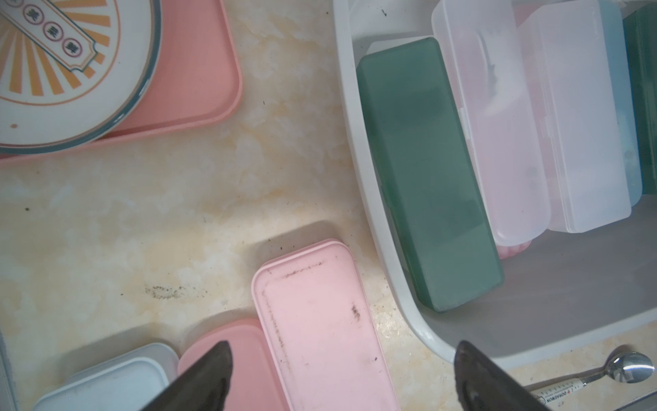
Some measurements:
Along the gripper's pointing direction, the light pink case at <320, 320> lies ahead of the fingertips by 7.3 centimetres.
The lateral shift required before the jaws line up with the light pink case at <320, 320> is 1.3 centimetres left.
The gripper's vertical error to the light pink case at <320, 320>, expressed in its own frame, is 7.2 centimetres down.
